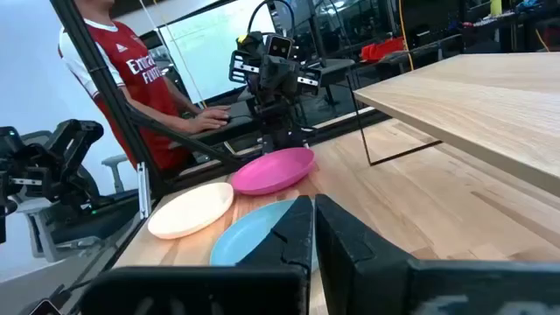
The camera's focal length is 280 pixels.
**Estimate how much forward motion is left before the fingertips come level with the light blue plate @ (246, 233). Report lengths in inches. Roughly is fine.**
Approximately 11in.

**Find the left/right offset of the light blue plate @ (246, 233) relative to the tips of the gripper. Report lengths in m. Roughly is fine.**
0.08m to the left.

